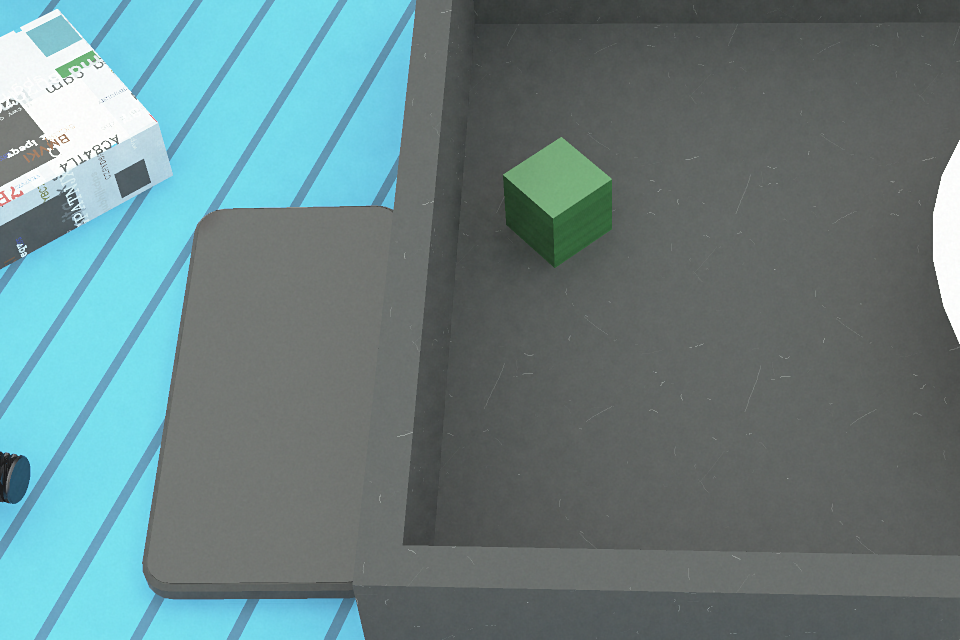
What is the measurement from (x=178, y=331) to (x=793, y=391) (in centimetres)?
21.0

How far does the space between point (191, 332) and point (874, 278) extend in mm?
234

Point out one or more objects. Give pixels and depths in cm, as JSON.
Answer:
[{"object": "phone", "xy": [270, 405], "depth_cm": 57.9}]

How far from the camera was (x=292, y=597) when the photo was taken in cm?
54.2

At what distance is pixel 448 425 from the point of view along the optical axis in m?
0.58

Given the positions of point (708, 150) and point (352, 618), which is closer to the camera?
point (352, 618)

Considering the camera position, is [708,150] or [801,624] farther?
[708,150]

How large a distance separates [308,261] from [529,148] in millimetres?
95

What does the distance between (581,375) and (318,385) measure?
0.286 feet

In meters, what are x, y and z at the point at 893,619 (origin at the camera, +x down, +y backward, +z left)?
(0.078, -0.460, -0.108)

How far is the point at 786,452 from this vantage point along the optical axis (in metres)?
0.56

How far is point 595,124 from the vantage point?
65.5 cm

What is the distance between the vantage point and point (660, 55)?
675 mm

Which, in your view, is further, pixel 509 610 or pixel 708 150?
pixel 708 150

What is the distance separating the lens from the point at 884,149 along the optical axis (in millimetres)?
639

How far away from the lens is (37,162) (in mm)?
622

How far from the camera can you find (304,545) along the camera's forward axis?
1.791 ft

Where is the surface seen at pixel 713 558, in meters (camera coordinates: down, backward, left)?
(0.062, -0.460, -0.061)
